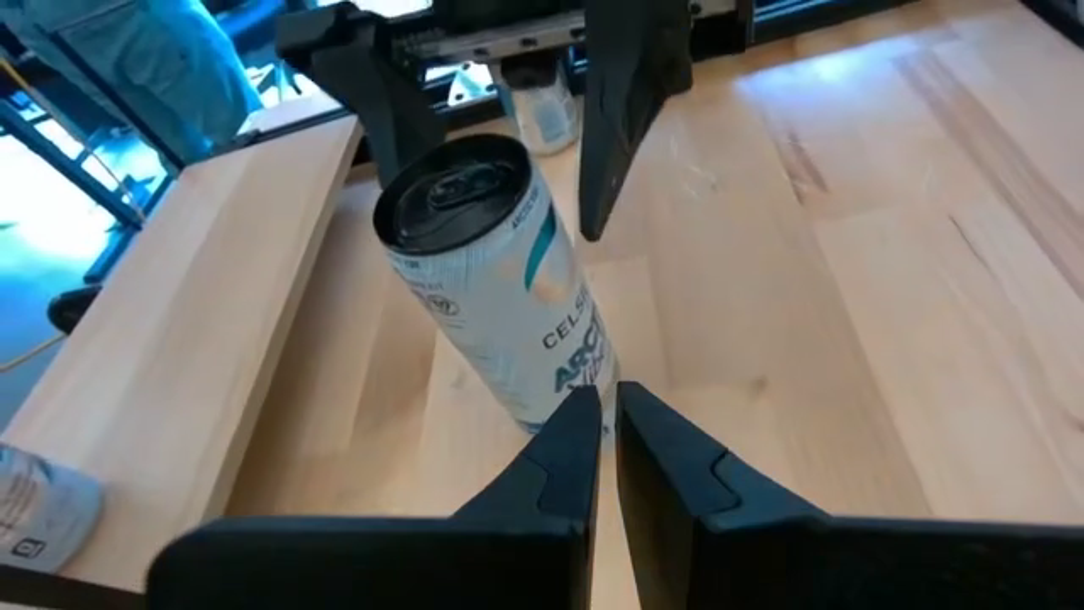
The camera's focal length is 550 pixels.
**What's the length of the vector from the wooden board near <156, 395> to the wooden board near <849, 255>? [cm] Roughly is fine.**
41

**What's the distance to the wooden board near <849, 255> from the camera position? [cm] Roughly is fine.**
29

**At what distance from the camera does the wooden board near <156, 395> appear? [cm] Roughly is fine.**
33

